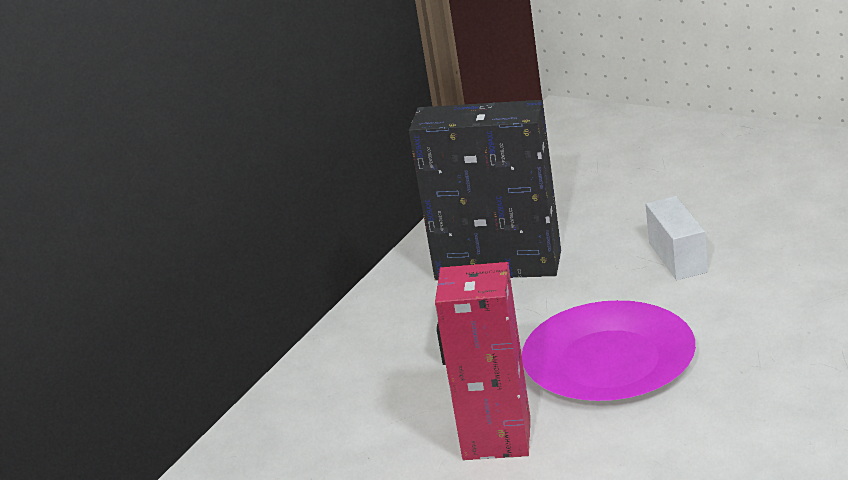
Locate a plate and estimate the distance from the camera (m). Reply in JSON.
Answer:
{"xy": [608, 350], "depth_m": 1.793}

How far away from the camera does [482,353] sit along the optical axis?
1.591 m

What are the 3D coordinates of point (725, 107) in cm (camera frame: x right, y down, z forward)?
(43.8, -19.2, 225.9)

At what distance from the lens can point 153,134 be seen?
6.493 ft

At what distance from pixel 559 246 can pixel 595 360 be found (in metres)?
0.248

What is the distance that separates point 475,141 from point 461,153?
2.5 cm

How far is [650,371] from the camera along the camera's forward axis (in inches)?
68.73

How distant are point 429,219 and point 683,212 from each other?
0.315 metres

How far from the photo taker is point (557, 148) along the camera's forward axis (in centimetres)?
225.2

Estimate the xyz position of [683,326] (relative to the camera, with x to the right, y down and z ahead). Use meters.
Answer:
(0.298, 0.099, 1.788)

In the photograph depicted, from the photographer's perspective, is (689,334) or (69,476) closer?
(689,334)

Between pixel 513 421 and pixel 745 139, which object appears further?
pixel 745 139

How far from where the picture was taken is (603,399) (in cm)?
169.1

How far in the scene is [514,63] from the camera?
4.664 metres

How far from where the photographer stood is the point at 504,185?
6.228 feet

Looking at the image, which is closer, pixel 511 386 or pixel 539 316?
pixel 511 386

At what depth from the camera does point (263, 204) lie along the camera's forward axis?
86.72 inches

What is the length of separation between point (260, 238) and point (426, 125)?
423 millimetres
